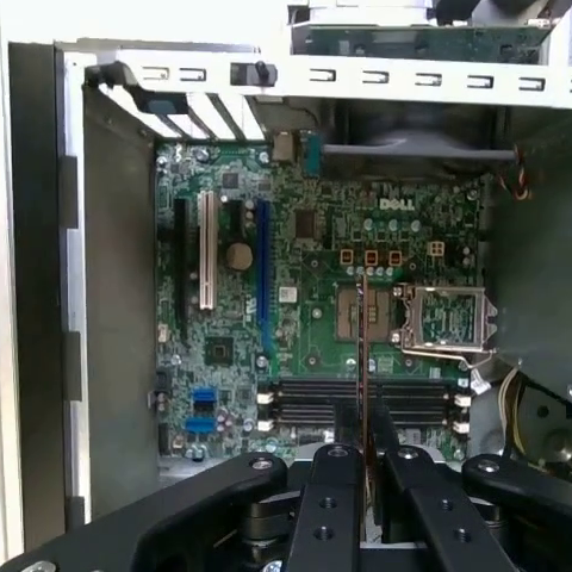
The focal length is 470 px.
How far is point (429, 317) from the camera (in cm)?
36.5
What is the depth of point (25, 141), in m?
0.196
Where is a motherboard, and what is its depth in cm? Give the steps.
Location: (265, 244)
Endpoints: (157, 302), (484, 302)
Size in the image = 484 − 157 = 327 px
True size ≈ 24.5 cm
Distance = focal length × true size ÷ size in the image = 470 × 24.5 ÷ 327 = 35.2 cm
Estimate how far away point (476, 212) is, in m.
0.360
